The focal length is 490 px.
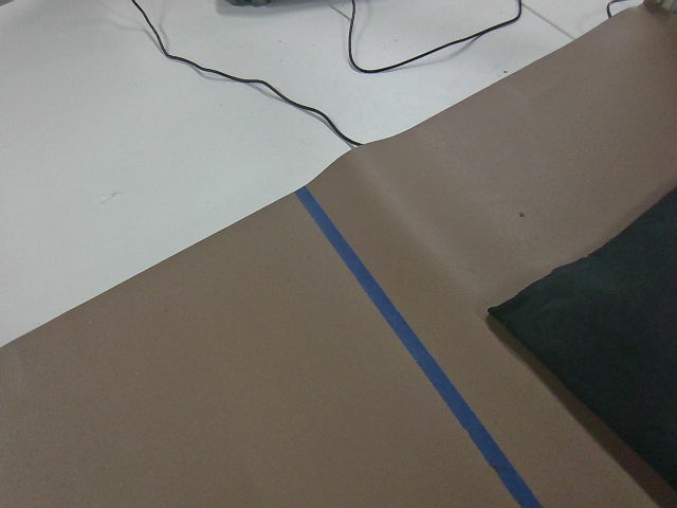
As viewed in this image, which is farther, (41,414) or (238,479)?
(41,414)

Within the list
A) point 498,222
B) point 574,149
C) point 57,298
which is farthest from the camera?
point 57,298

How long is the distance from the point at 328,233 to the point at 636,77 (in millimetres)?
289

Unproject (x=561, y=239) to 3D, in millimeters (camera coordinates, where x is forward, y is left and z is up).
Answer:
(340, -153, 12)

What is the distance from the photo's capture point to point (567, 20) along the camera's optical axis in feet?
2.00

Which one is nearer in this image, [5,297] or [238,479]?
[238,479]

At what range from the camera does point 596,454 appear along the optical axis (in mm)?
271

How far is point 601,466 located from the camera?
267mm

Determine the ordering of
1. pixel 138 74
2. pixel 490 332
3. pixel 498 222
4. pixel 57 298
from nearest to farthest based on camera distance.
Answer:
pixel 490 332
pixel 498 222
pixel 57 298
pixel 138 74

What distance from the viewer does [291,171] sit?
53.3cm

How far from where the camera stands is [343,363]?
0.31 metres

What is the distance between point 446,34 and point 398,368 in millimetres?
483

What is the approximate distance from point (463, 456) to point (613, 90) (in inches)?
12.50

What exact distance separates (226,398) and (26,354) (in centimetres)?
15.0

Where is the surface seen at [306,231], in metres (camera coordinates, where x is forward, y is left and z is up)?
(0.365, 0.024, 0.019)

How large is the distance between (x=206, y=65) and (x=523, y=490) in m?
0.60

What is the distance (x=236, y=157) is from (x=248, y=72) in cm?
14.2

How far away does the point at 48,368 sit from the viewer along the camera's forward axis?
0.33 m

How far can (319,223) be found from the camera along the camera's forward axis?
36.6 centimetres

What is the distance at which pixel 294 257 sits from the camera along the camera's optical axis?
355 mm

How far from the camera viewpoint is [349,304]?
0.33 m

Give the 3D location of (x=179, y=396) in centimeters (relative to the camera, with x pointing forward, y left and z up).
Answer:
(31.3, 10.2, -8.9)
